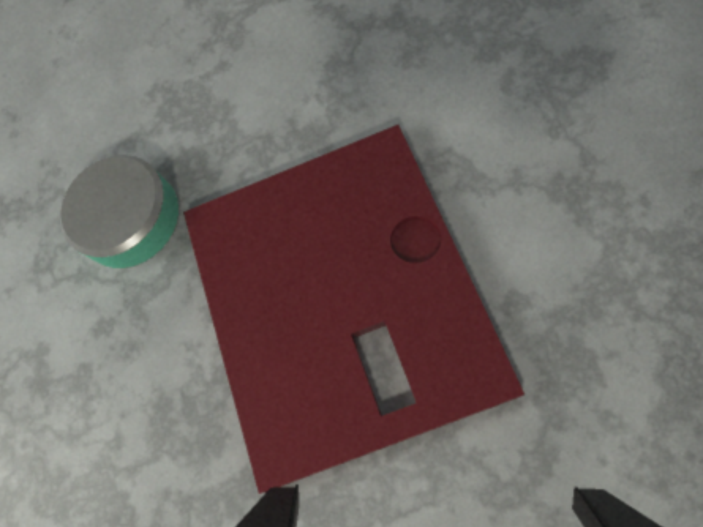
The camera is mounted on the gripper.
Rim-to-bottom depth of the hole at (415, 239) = 0.7 centimeters
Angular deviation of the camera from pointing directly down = 21°
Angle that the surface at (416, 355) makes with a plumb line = 90°
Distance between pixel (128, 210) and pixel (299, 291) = 14.3 centimeters
